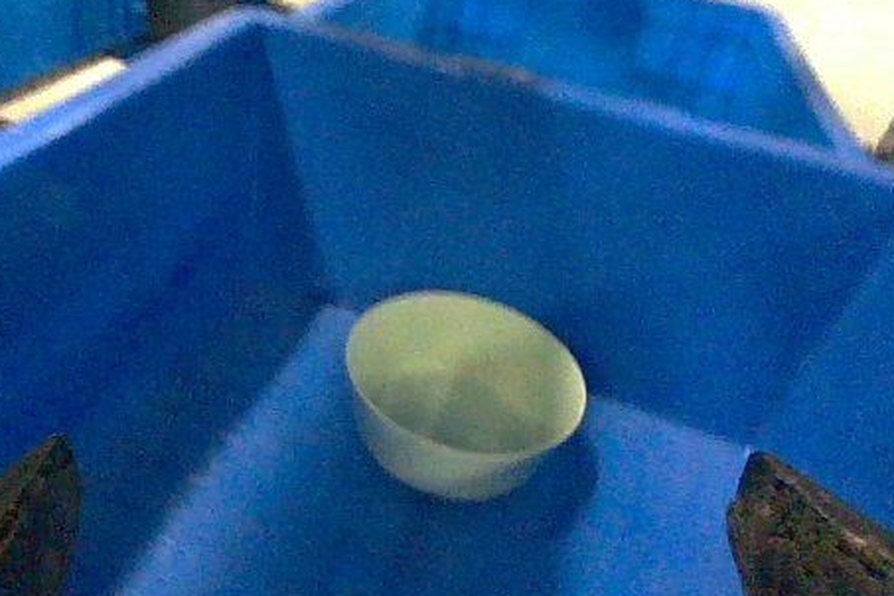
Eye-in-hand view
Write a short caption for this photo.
A pale green bowl sits in the corner of a blue bin, between two dark gripper fingers.
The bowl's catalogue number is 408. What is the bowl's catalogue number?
408
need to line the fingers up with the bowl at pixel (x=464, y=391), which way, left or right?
Right
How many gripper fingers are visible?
Two
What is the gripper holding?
Nothing
